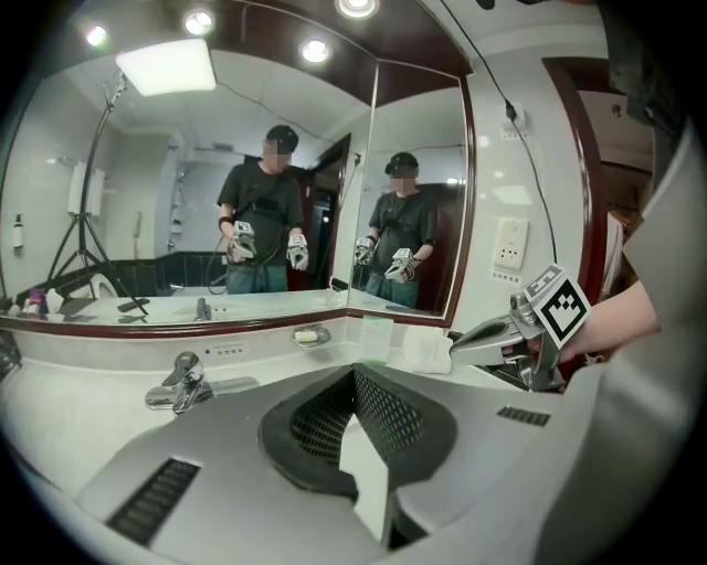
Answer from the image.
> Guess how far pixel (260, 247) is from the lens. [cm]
That's 90.8cm.
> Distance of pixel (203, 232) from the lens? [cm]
Its depth is about 167.3cm.
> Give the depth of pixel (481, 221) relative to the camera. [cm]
44.6cm or so.
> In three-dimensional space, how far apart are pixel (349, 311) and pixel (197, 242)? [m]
They're about 2.310m apart.
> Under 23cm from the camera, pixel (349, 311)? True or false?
false
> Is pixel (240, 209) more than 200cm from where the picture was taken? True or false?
false
